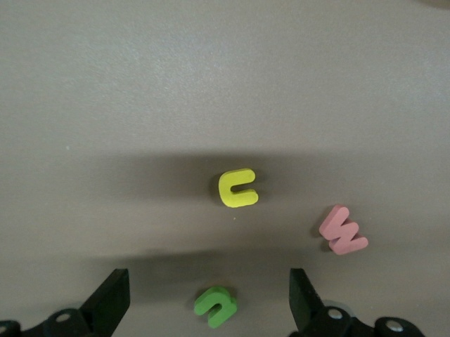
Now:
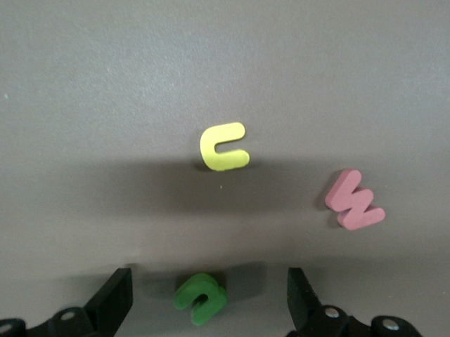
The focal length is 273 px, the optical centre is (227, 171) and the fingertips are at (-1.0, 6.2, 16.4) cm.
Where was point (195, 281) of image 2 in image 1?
[212, 293]
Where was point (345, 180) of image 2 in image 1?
[336, 214]
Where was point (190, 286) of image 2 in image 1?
[208, 296]
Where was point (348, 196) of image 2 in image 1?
[338, 227]
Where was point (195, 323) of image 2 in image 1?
[211, 326]
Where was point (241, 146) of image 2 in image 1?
[252, 187]
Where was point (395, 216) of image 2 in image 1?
[377, 244]
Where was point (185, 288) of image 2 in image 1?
[204, 298]
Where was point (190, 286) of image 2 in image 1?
[208, 297]
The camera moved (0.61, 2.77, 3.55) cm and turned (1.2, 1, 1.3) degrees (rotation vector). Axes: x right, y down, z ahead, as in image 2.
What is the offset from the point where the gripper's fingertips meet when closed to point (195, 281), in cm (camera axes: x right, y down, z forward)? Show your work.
In image 1: (212, 293)
Lens distortion: small
Without the rotation = (212, 293) rotated by (-1.2, -1, -1.3) degrees = (210, 300)
Parallax in y = 300 - 281 = 19 px
Pixels from centre = 300 - 171 = 129 px
Depth = (focal length · move down - pixels from centre · move ahead) / parallax = (273 · 2.77 - 129 · 3.55) / 19 = (756.21 - 457.95) / 19 = 298.26 / 19 = 15.7 cm
Right of the camera = (x - centre x) · depth / focal length = (195 - 227) · 15.7 / 273 = -1.8 cm
Down from the camera = (y - centre y) · depth / focal length = (281 - 171) · 15.7 / 273 = 6.3 cm
From the fingertips = (right, down, depth) - fingertips = (-1.8, 6.3, 15.7) - (-1.0, 6.2, 16.4) = (-0.8, 0.1, -0.7) cm
If I closed now, would that point be between the fingertips? yes
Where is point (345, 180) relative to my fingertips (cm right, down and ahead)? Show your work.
In image 1: (336, 214)
Lens distortion: small
Without the rotation = (336, 214) rotated by (-1.2, -1, -1.3) degrees = (332, 217)
Parallax in y = 217 - 180 = 37 px
Pixels from centre = 217 - 171 = 46 px
Depth = (focal length · move down - pixels from centre · move ahead) / parallax = (273 · 2.77 - 46 · 3.55) / 37 = (756.21 - 163.3) / 37 = 592.91 / 37 = 16.0 cm
Right of the camera = (x - centre x) · depth / focal length = (345 - 227) · 16.0 / 273 = 6.9 cm
Down from the camera = (y - centre y) · depth / focal length = (180 - 171) · 16.0 / 273 = 0.5 cm
From the fingertips = (right, down, depth) - fingertips = (6.9, 0.5, 16.0) - (-1.0, 6.2, 16.4) = (7.9, -5.7, -0.4) cm
If I closed now, would that point be between the fingertips? no
